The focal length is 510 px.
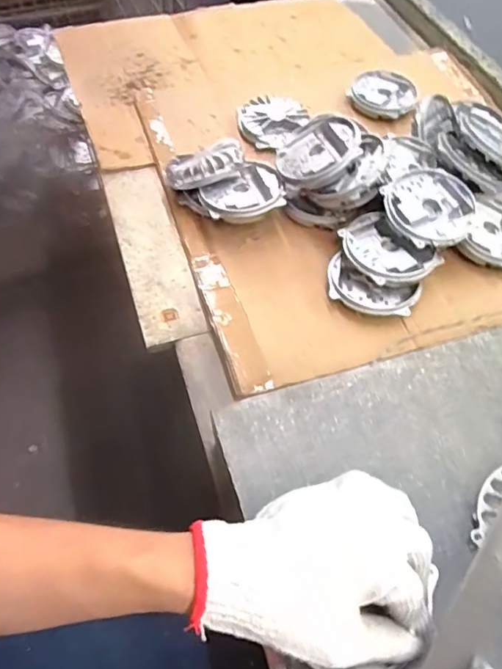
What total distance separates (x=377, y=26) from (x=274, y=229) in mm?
714

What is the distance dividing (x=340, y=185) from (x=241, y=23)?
0.57 m

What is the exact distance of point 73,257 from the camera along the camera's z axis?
148.5 centimetres

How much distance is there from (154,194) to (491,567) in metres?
0.62

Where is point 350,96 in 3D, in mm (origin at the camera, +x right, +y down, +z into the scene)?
(163, -389, 848)

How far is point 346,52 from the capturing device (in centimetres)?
95.6

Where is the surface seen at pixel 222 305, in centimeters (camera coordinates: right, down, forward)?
(-3.4, -3.4, 60.6)

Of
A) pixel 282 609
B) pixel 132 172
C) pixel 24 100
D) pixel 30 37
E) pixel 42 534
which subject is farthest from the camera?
pixel 30 37

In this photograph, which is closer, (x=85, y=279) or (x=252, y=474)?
(x=252, y=474)

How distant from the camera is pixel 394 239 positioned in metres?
0.61

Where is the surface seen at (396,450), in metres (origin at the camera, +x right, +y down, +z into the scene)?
(0.125, 0.099, 0.429)

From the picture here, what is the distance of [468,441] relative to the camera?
433mm

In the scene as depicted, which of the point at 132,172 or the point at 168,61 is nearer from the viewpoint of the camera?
the point at 132,172

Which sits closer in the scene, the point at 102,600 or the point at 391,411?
the point at 102,600

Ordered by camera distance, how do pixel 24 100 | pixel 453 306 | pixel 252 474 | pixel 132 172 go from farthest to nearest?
pixel 24 100, pixel 132 172, pixel 453 306, pixel 252 474

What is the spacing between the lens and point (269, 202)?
63.8 centimetres

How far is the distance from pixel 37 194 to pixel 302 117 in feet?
2.87

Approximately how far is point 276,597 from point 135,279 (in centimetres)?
44.9

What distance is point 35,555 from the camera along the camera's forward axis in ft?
0.98

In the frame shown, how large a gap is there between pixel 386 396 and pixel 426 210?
0.28 m

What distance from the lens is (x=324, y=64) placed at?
3.077 ft

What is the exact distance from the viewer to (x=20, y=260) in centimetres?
146.4

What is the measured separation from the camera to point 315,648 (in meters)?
0.27
